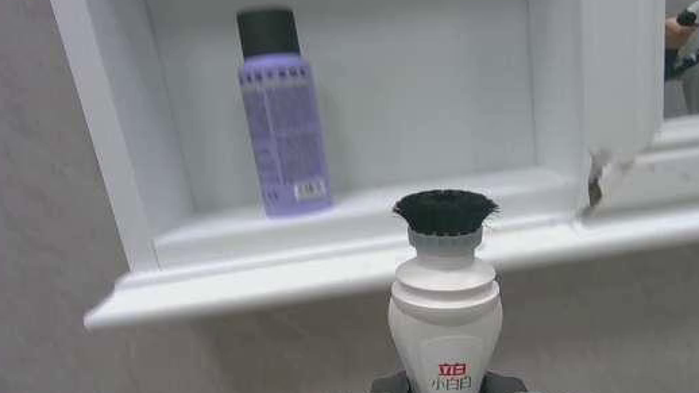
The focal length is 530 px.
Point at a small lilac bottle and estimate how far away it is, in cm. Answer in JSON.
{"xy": [277, 84], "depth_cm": 30.2}
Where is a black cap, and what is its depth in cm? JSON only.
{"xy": [269, 30], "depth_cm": 29.6}
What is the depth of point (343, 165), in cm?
38.5
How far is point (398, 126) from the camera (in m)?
0.382
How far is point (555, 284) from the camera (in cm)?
42.5
